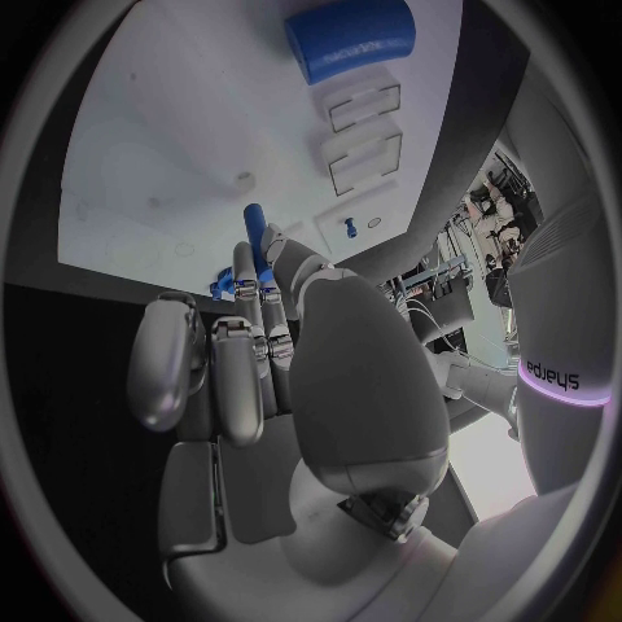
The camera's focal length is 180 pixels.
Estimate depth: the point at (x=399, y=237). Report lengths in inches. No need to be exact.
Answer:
14 in.
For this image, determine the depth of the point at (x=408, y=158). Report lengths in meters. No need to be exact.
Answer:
0.15 m.
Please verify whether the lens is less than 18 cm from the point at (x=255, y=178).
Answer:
Yes.
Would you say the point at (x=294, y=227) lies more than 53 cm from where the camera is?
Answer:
No.
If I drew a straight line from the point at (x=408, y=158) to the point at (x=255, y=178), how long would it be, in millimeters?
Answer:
168 mm.
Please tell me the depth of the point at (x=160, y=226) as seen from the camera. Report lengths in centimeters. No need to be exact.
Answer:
13 cm.
